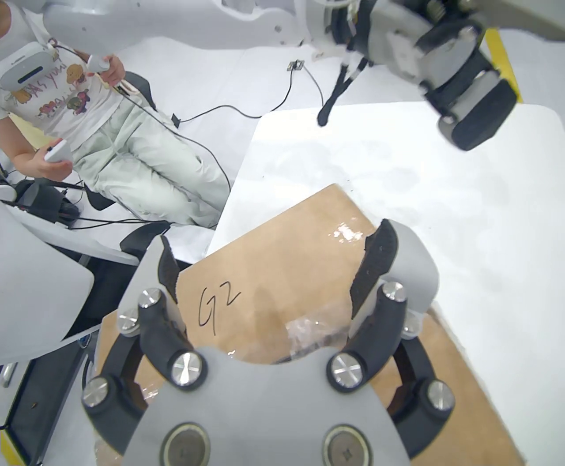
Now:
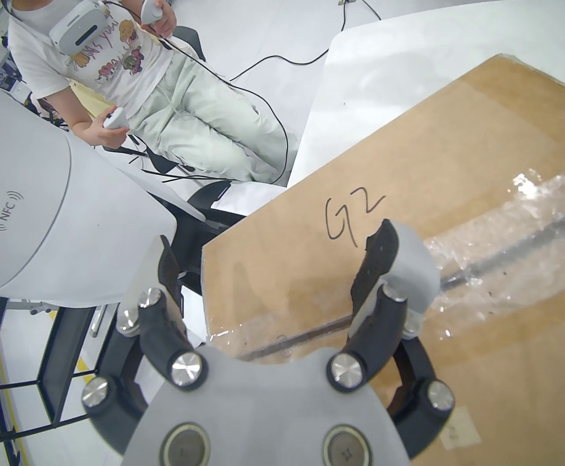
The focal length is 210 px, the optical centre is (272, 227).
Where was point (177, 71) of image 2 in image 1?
[123, 116]
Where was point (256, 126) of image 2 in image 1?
[198, 175]
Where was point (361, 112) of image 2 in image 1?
[275, 186]
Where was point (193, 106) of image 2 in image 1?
[137, 150]
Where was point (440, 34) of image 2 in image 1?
[339, 129]
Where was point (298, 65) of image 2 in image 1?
[249, 118]
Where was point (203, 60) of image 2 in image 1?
[152, 107]
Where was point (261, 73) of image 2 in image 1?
[216, 119]
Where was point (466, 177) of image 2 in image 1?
[292, 283]
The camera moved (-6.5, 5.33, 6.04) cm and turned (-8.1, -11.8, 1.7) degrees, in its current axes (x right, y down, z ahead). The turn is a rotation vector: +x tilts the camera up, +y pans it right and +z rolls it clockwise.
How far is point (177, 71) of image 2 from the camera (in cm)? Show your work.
Match in image 1: (123, 116)
Lens distortion: too large to triangulate
Depth by eye ~ 70.2 cm
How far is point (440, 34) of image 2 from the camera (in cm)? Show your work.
Match in image 1: (339, 129)
Lens distortion: too large to triangulate
Depth by eye ~ 30.2 cm
